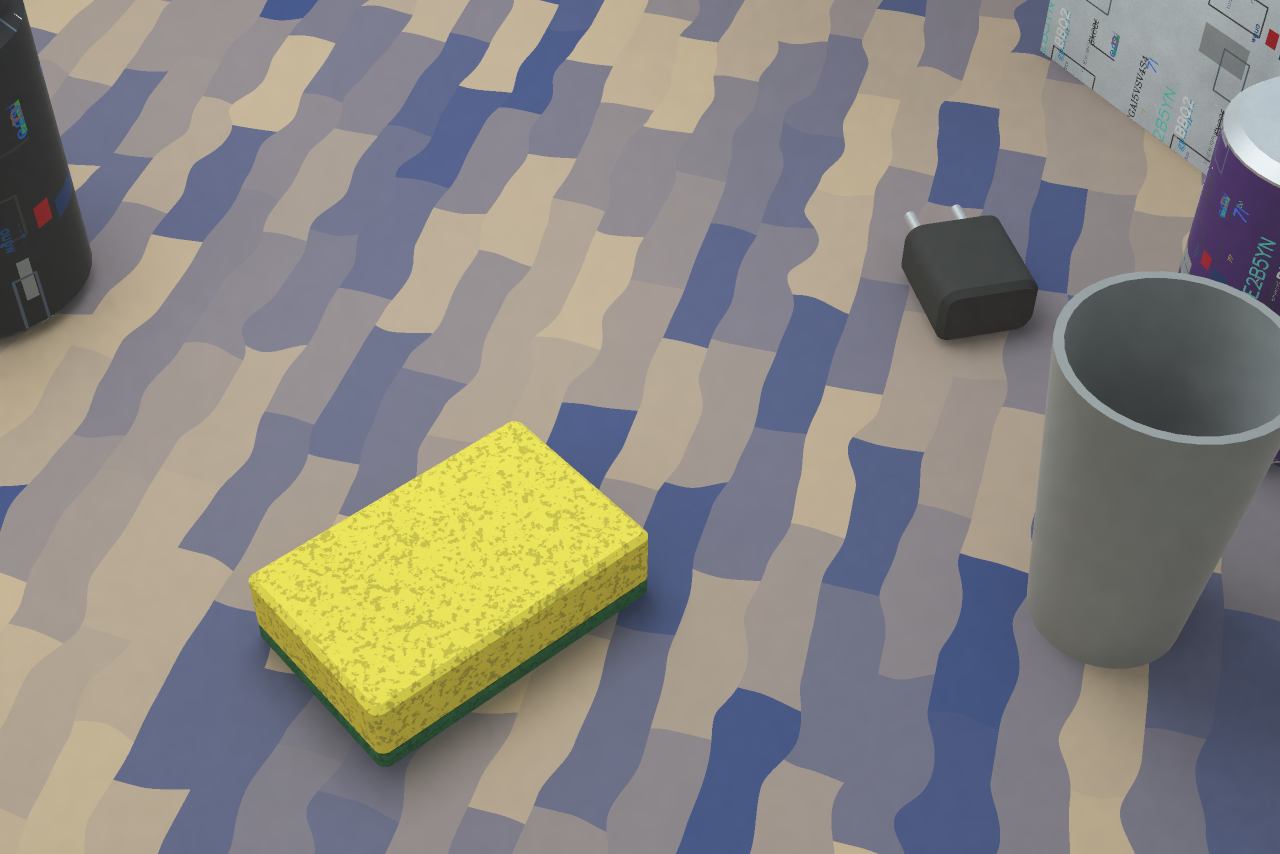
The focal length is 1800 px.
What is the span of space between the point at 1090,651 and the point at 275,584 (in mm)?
252

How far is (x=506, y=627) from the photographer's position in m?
0.54

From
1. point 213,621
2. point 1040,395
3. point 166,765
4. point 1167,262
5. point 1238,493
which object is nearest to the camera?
point 1238,493

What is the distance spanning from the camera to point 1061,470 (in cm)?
51.8

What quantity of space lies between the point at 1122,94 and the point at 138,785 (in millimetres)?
490

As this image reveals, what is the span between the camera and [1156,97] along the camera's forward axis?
749 millimetres

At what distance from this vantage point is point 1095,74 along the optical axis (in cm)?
77.7

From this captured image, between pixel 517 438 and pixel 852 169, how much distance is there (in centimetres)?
22.5

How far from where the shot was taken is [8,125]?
0.61 m

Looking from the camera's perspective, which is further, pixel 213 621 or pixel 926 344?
pixel 926 344

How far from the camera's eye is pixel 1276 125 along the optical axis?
1.842 feet

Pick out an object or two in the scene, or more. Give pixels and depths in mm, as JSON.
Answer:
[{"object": "cup", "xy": [1138, 483], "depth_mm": 496}]

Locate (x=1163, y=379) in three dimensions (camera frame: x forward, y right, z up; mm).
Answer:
(547, 159, 14)

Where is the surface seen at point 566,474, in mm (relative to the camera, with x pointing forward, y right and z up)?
(582, -24, -15)

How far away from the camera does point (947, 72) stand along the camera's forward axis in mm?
792

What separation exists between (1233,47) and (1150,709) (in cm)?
28.6

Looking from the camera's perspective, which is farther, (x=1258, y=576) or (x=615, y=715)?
(x=1258, y=576)

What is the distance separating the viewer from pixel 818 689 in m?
0.56
